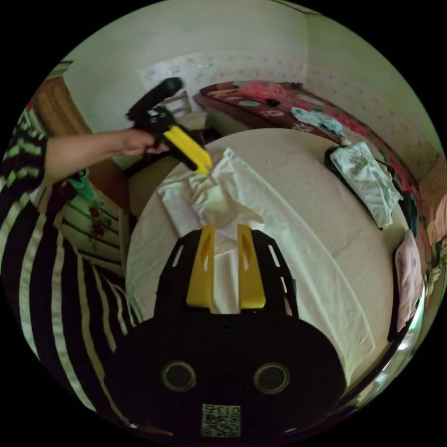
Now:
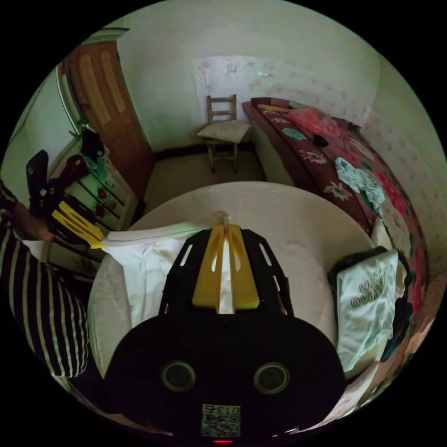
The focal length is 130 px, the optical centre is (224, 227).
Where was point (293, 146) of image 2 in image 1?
[253, 111]
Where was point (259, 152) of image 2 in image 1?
[222, 132]
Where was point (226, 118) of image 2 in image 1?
[183, 113]
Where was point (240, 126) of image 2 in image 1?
[199, 115]
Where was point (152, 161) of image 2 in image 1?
[125, 178]
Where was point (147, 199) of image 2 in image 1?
[135, 211]
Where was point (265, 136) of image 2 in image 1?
[224, 115]
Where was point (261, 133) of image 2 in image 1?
[219, 114]
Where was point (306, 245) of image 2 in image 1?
[299, 152]
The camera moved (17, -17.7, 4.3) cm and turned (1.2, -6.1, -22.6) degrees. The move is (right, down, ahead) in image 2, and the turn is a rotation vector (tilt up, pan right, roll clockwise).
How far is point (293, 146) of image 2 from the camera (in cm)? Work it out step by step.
Same point in image 1: (253, 111)
Lens distortion: too large to triangulate
Depth by eye ~ 65.4 cm
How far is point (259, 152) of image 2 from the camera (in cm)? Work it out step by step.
Same point in image 1: (222, 132)
Lens distortion: too large to triangulate
Depth by eye ~ 134.5 cm
